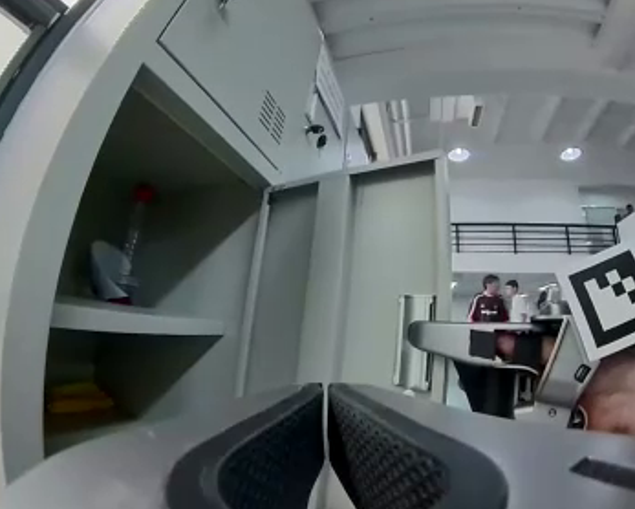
what depth is point [553, 171] at
(in cm) Digits only.
491.4
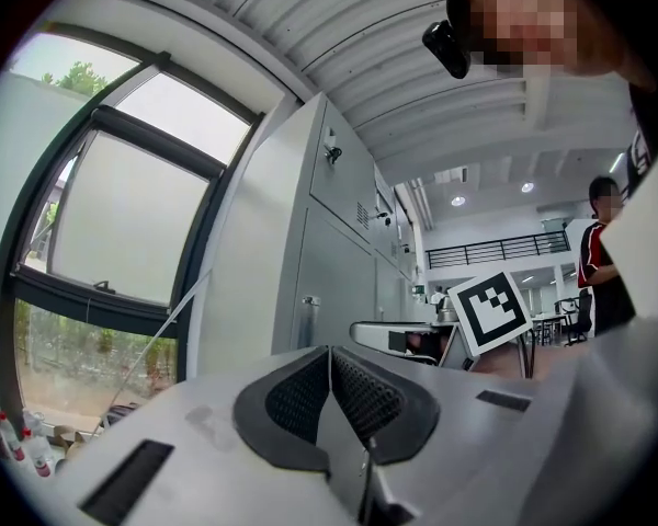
what depth is point [469, 238] at
(in cm) Digits only.
504.9
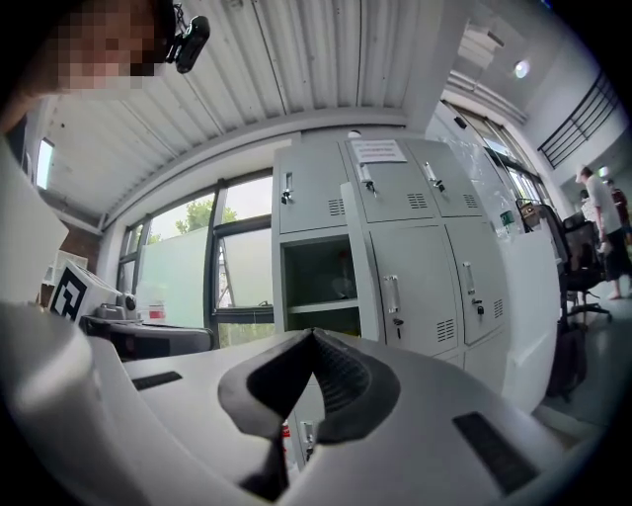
what depth is point [290, 257] at
(in cm) Digits only.
57.1
